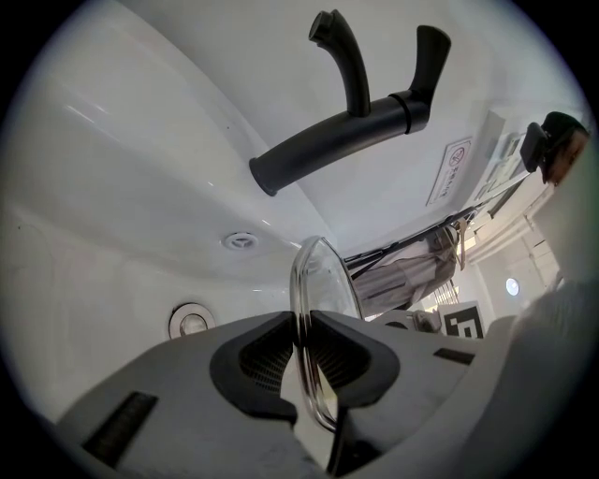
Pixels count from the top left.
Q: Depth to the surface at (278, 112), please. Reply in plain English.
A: Looking through the camera, the surface at (278, 112) is about 13.9cm away.
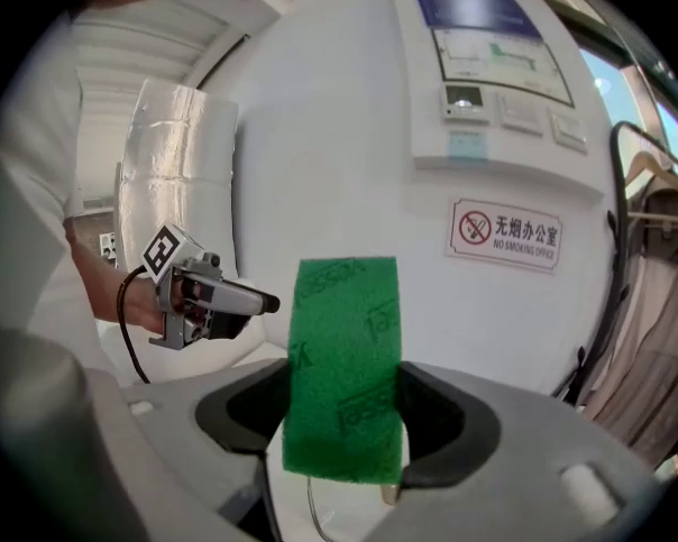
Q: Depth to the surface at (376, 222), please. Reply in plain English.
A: Looking through the camera, the surface at (376, 222) is about 37.8cm away.
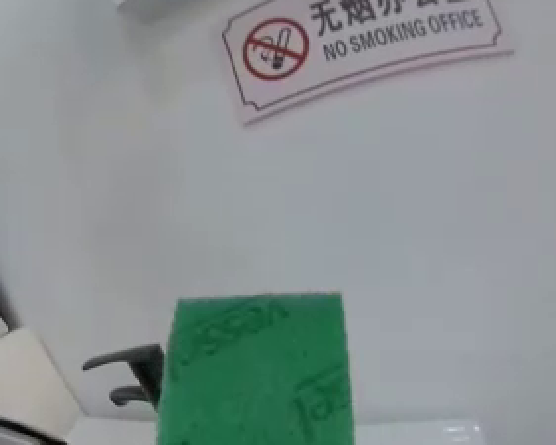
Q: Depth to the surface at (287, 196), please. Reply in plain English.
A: Looking through the camera, the surface at (287, 196) is about 31.1cm away.
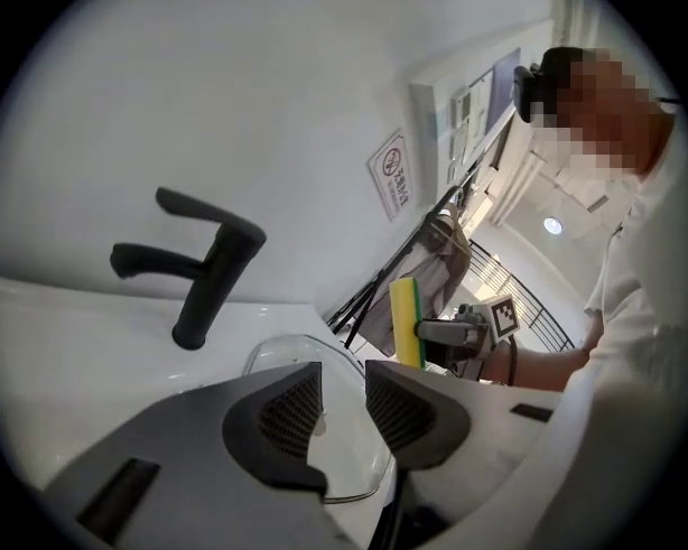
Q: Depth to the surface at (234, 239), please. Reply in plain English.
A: Looking through the camera, the surface at (234, 239) is about 12.9cm away.
